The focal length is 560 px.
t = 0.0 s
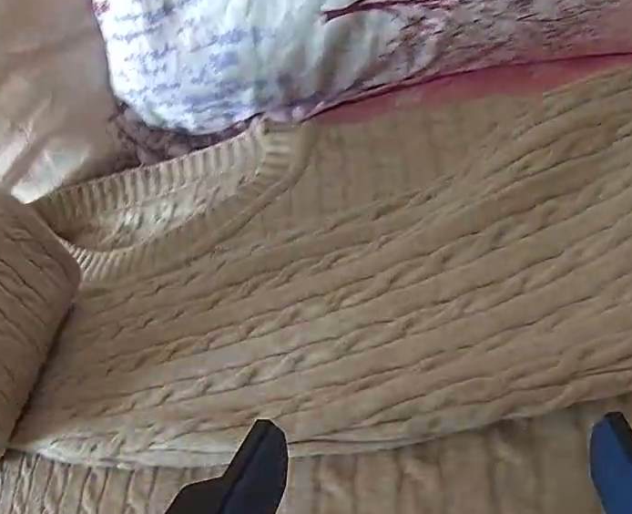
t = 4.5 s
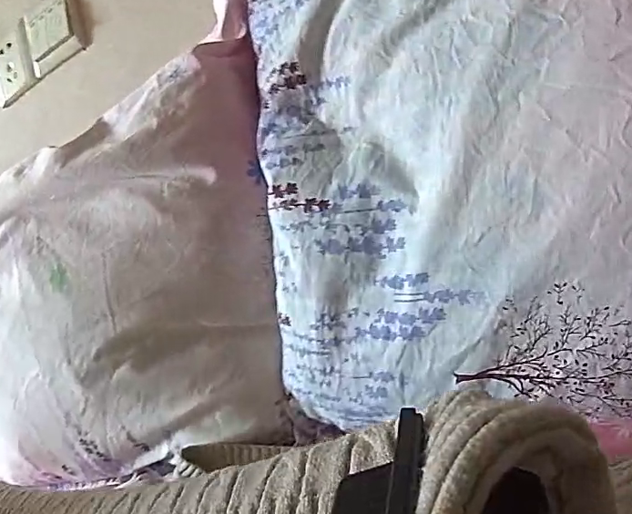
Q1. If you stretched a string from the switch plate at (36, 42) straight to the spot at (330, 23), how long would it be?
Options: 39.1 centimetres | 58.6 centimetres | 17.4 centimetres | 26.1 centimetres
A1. 39.1 centimetres

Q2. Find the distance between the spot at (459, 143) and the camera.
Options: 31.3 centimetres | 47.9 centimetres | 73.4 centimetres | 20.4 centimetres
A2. 31.3 centimetres

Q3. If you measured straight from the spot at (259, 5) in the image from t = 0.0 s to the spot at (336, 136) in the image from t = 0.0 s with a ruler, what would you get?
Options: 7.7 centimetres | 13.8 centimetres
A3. 7.7 centimetres

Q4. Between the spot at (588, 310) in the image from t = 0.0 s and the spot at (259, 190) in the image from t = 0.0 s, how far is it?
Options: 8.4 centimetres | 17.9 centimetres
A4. 17.9 centimetres

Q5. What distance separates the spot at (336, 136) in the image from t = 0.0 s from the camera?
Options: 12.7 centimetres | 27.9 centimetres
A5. 27.9 centimetres

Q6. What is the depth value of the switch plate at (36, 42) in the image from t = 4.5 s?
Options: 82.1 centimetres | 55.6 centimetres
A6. 55.6 centimetres

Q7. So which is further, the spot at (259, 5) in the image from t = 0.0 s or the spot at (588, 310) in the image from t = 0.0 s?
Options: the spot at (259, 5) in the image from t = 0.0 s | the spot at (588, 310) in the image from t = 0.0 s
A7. the spot at (259, 5) in the image from t = 0.0 s

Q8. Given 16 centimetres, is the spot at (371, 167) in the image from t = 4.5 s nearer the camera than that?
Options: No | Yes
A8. No

